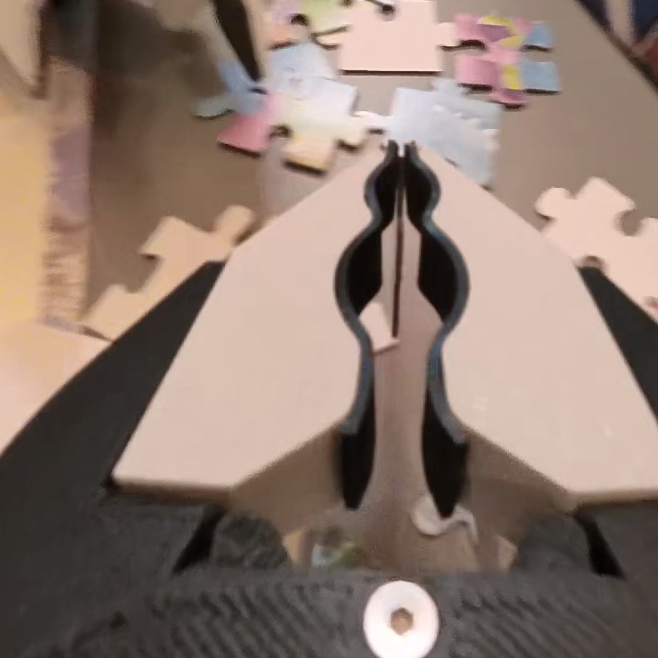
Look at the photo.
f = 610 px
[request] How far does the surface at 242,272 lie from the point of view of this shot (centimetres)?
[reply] 9.5
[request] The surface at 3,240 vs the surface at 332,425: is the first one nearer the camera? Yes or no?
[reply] No.
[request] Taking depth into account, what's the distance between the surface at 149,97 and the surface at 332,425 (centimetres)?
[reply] 22.1
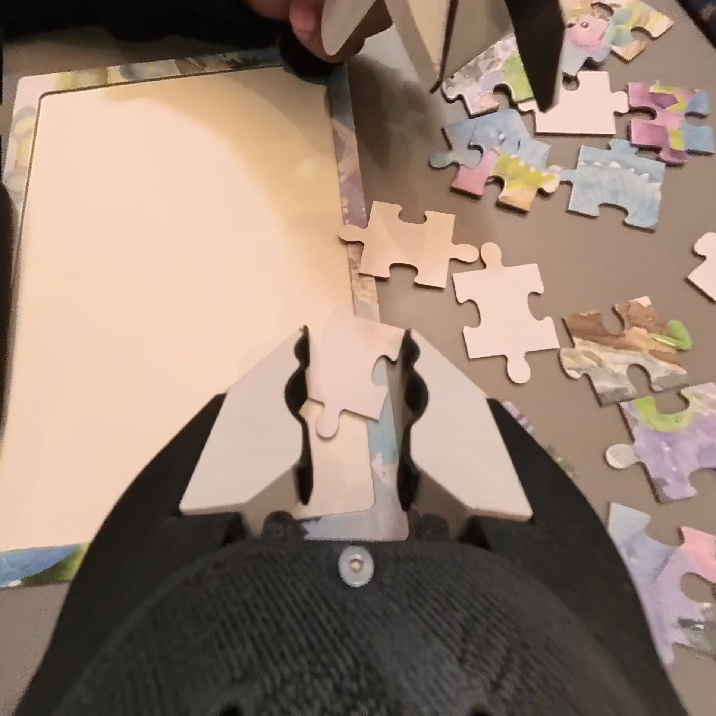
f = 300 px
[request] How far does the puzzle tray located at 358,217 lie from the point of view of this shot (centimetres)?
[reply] 17.0
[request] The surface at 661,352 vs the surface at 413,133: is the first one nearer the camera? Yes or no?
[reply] Yes.
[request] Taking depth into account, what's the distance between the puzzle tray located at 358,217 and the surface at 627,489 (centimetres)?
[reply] 18.9
